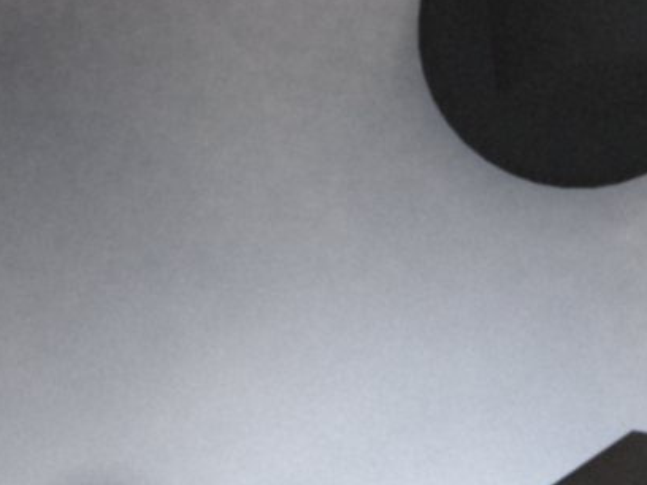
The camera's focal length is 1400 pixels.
| the surface at (x=619, y=133) observed depth | 0.516 metres |
| the surface at (x=638, y=441) camera depth | 0.503 metres |
| sensor-to-surface at (x=230, y=73) distance | 0.560 metres |
| depth to the surface at (x=579, y=167) | 0.516 metres |
| the surface at (x=427, y=27) to the surface at (x=638, y=441) dist | 0.170 metres |
| the surface at (x=359, y=477) range from camera | 0.542 metres |
| camera range to the surface at (x=38, y=27) | 0.565 metres |
| the surface at (x=427, y=27) depth estimate | 0.525 metres |
